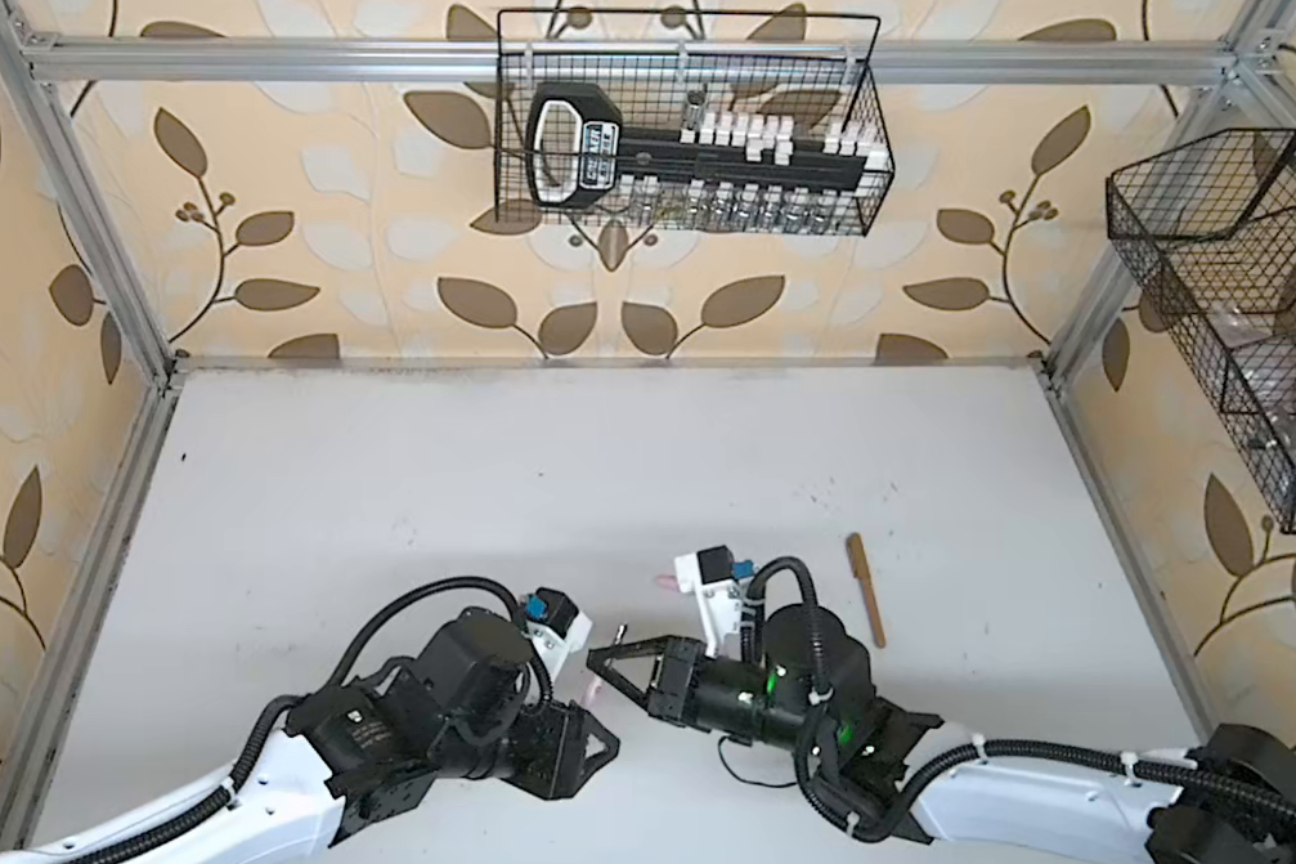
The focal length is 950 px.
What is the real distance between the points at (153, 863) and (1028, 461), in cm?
101.9
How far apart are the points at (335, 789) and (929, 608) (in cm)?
68.9
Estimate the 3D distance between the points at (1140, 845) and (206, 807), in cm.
47.5
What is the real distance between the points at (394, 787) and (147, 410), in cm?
84.6
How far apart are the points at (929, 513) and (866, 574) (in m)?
0.13
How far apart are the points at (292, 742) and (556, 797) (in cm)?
21.3
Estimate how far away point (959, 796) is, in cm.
58.0
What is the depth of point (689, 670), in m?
0.71
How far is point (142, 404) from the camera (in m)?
1.26
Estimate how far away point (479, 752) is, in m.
0.66
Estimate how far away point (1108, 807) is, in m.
0.50
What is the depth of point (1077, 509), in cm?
109.0
